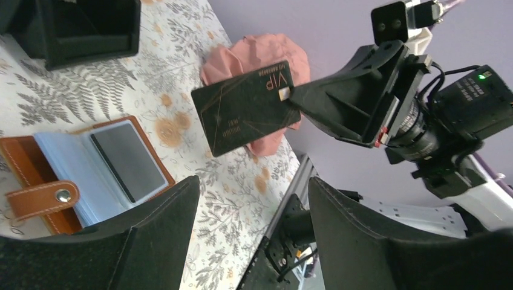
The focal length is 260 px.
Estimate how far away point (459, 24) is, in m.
0.552
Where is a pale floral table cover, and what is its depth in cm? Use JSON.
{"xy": [61, 99], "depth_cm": 26.9}
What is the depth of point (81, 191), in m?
0.209
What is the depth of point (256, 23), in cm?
68.9
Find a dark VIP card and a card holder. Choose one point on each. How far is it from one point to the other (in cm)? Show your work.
Dark VIP card: pixel (244, 109), depth ~ 20.5 cm
Card holder: pixel (48, 196), depth ~ 18.4 cm
Gap across the image ~ 15.4 cm
Depth gap = 20.5 - 18.4 = 2.1 cm
Straight-line distance = sqrt(gap across the image**2 + depth gap**2) = sqrt(15.4**2 + 2.1**2) = 15.5 cm
